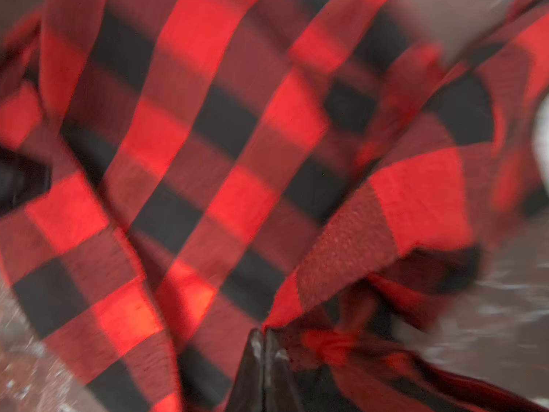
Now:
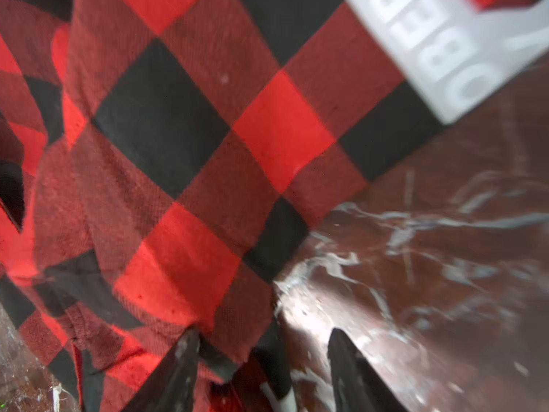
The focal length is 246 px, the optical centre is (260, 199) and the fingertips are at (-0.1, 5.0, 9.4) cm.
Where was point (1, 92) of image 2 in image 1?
[168, 79]
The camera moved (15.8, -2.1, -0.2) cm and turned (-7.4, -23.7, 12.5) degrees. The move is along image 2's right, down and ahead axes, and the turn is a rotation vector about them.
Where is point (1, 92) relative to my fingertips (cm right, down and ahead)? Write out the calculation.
Same point in image 1: (168, 79)
Lens distortion: small
With the camera's turn undone = (168, 79) rotated by (7.4, 23.7, -12.5) degrees = (244, 61)
Disparity in x = 244 - 1 = 243 px
Pixels from centre = 244 - 260 = -16 px
Depth = (focal length * move right - pixels from centre * move ahead) / disparity = (246 * 15.8 - (-16) * (-0.2)) / 243 = (3886.8 - 3.2) / 243 = 3883.6 / 243 = 16.0 cm
Right of the camera ~ -16.8 cm
Down from the camera ~ -6.6 cm
Offset = (right, down, depth) - fingertips = (-16.8, -6.6, 16.0) - (-0.1, 5.0, 9.4) = (-16.7, -11.6, 6.6) cm
Between the fingers? no
